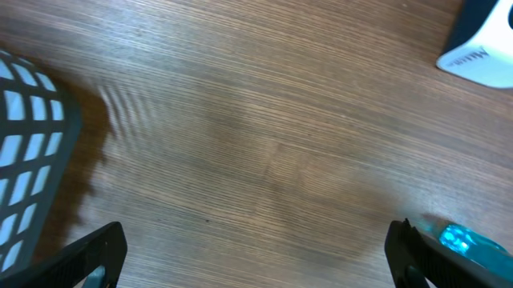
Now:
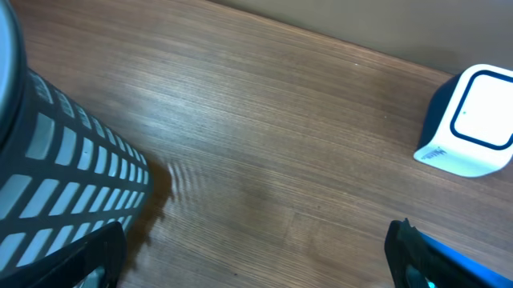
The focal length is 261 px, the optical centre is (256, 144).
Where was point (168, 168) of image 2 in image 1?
[100, 93]
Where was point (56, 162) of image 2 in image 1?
out of view
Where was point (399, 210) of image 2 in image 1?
[408, 133]
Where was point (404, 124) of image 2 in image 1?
[428, 16]
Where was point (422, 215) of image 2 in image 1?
[434, 139]
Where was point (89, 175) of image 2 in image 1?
out of view
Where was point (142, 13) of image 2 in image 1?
out of view
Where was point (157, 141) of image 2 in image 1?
[76, 53]
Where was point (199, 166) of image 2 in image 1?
[144, 87]
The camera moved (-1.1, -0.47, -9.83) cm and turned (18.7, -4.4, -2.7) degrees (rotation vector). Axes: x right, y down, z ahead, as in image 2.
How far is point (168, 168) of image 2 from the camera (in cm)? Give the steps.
Same point in image 1: (100, 93)
Lens distortion: small
Without the rotation = (100, 93) rotated by (-18.7, 4.4, 2.7) degrees = (128, 173)
Parallax in x = 128 - 168 = -40 px
Pixels from centre = 128 - 256 = -128 px
Depth = (focal length * move right - pixels from centre * move ahead) / parallax = (261 * (-1.1) - (-128) * (-9.83)) / (-40) = (-287.1 - 1258.24) / (-40) = -1545.34 / (-40) = 38.6 cm
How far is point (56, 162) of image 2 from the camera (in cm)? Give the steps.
Same point in image 1: out of view, so can't triangulate
Depth by eye: about 16.2 cm
